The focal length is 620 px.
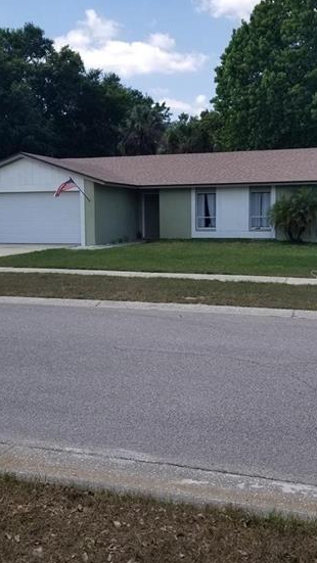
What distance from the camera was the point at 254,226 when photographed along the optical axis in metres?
25.9

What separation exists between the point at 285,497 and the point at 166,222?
944 inches

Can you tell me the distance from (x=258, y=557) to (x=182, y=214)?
2442 centimetres

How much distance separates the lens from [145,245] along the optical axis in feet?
76.7

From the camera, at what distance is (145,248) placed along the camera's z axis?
21766mm

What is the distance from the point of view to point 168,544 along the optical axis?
312cm

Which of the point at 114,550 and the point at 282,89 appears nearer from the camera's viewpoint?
the point at 114,550

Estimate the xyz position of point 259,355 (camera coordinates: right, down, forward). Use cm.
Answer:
(116, 85, 713)

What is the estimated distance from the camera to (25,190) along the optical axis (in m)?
24.4

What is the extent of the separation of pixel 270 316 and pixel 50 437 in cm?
564

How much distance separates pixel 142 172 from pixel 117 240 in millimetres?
4257

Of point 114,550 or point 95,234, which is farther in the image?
point 95,234

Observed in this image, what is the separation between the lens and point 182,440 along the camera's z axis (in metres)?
4.61

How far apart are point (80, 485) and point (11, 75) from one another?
1537 inches

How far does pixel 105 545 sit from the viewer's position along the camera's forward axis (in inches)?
123

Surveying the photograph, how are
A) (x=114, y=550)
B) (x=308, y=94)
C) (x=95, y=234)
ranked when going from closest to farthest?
(x=114, y=550) < (x=95, y=234) < (x=308, y=94)

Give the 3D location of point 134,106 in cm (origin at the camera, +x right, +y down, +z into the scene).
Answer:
(-182, -1321, 4647)

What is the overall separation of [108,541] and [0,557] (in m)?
0.54

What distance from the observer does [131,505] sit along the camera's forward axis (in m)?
3.52

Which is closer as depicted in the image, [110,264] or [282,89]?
[110,264]

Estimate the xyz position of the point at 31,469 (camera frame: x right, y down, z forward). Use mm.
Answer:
(-835, 1232, 4051)

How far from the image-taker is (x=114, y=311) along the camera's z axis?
1007 centimetres

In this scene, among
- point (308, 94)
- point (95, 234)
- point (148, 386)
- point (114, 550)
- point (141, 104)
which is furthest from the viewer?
point (141, 104)
